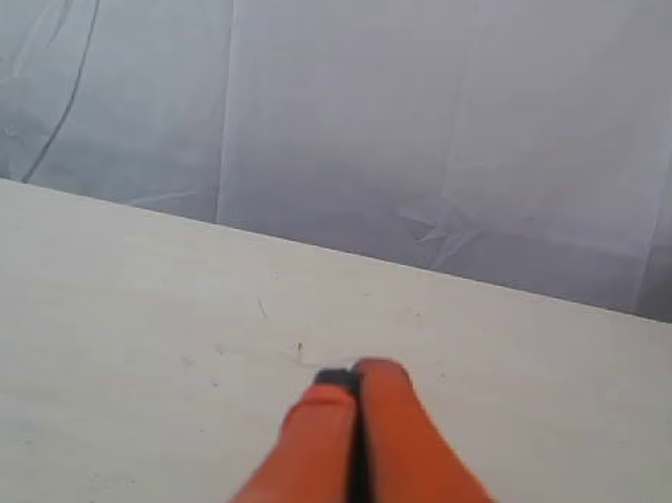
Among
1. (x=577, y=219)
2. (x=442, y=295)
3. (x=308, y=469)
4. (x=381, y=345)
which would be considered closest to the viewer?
(x=308, y=469)

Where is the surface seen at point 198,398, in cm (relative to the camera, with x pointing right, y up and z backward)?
(-8.7, -9.2, -47.6)

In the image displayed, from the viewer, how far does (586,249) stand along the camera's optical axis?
2.526 feet

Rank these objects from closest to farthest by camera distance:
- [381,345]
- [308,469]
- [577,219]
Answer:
[308,469]
[381,345]
[577,219]

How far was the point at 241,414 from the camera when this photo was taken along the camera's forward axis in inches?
18.45

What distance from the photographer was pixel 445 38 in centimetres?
71.6

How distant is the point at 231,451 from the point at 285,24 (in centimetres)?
46.4

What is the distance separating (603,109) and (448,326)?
11.00 inches

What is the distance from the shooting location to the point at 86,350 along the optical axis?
19.94 inches

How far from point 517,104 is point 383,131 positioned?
0.139 m

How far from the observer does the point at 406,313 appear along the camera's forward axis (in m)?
0.614

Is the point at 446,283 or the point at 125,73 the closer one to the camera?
the point at 446,283

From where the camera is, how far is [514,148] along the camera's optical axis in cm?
74.5

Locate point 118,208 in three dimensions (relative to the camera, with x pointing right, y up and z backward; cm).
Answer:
(-20.8, 4.1, -72.0)

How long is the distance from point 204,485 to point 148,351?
0.433 ft

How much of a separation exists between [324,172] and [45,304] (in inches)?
13.66

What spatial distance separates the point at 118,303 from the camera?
1.854 ft

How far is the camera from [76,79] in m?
0.827

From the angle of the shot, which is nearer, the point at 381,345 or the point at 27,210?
the point at 381,345

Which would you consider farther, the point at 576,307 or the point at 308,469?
the point at 576,307

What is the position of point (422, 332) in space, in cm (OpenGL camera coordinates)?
(6.9, -6.4, -59.3)

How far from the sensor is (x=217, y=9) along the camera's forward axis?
758mm

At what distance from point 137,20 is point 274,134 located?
0.604ft
